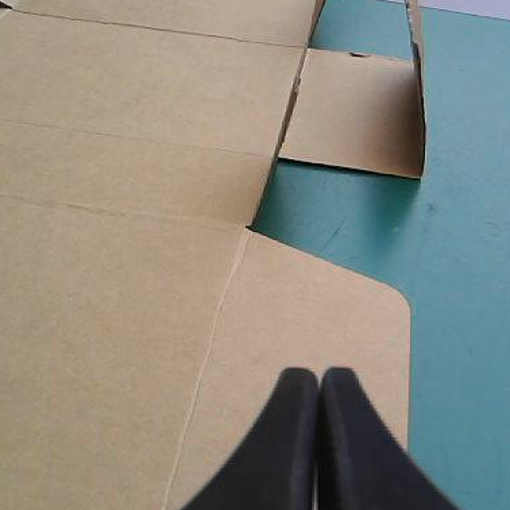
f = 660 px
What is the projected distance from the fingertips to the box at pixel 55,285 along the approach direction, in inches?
8.8 in
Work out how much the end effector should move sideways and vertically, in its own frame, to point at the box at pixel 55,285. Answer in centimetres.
left: 13.8 cm; down: 7.7 cm
